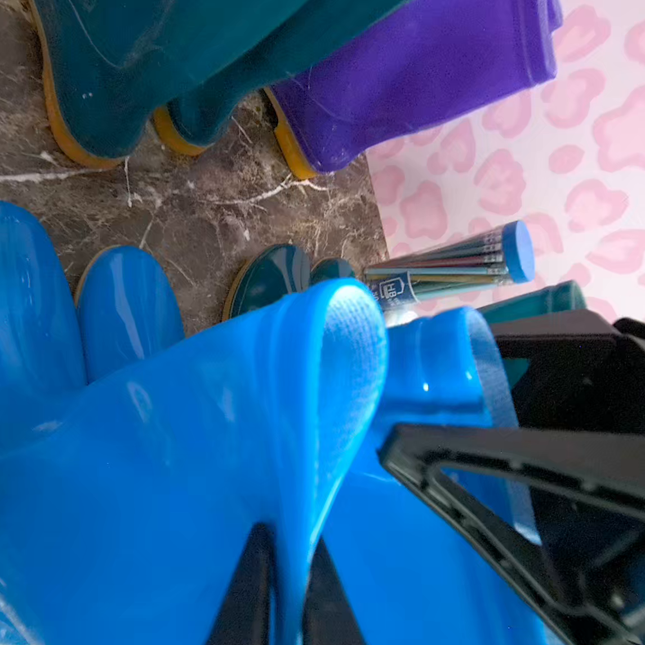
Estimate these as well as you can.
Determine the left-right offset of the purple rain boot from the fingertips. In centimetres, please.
15.4 centimetres right.
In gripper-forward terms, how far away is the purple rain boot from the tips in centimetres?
33.4 centimetres.
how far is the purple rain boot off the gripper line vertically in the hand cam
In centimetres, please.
14.2 centimetres up.
